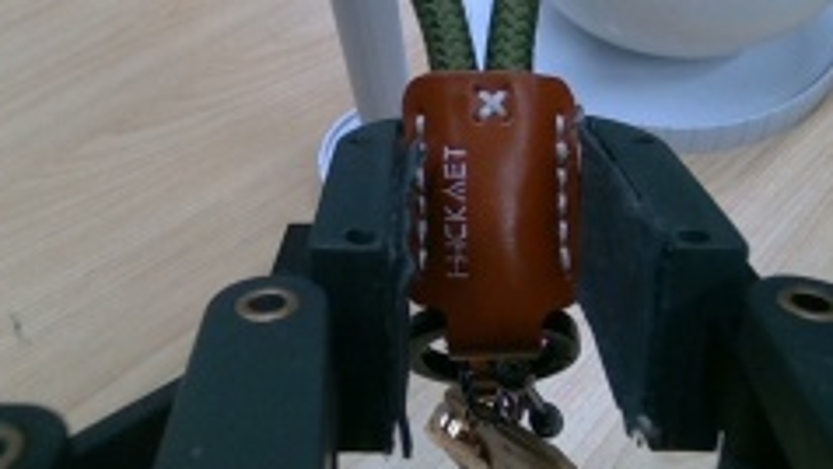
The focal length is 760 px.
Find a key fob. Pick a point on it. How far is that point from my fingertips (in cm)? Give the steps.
Where the fingertips would meet: pixel (481, 190), depth: about 11.4 cm
Key fob: pixel (488, 211), depth: about 8.9 cm
Ahead = object depth - fingertip depth = 8.9 - 11.4 = -2.5 cm
Right of the fingertips: about -0.1 cm
Down from the fingertips: about 0.1 cm
Distance = sqrt(ahead^2 + right^2 + down^2) = sqrt((-2.5)^2 + (-0.1)^2 + 0.1^2) = 2.5 cm
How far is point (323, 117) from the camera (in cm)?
31.9
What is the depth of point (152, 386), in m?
0.250
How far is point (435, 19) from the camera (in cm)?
9.7
